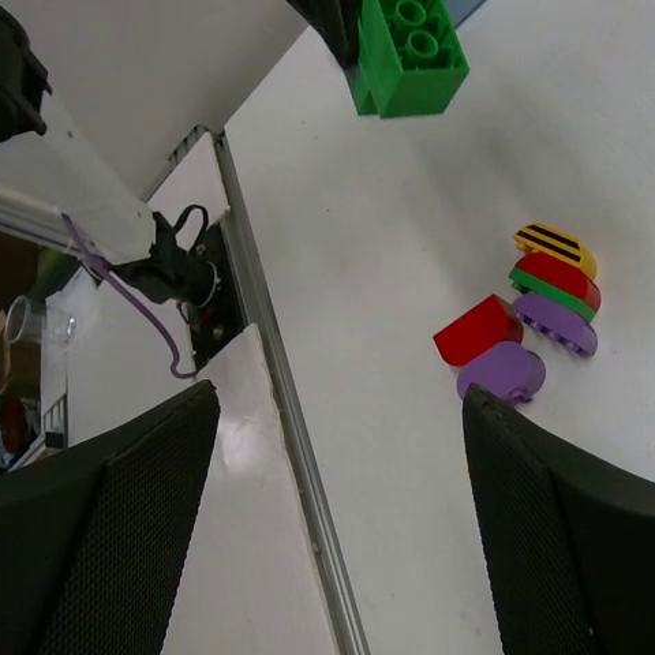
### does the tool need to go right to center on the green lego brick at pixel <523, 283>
Yes

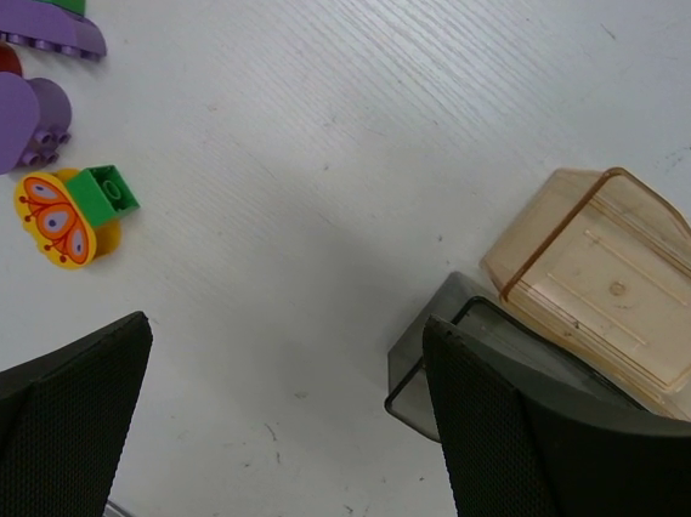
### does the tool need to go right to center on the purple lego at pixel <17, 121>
No

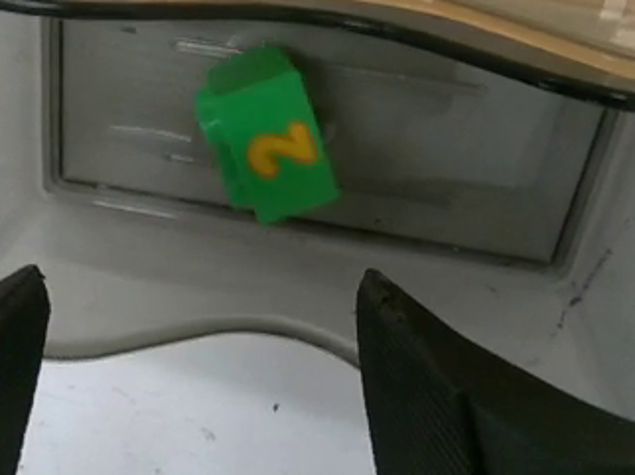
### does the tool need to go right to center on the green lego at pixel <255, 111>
Yes

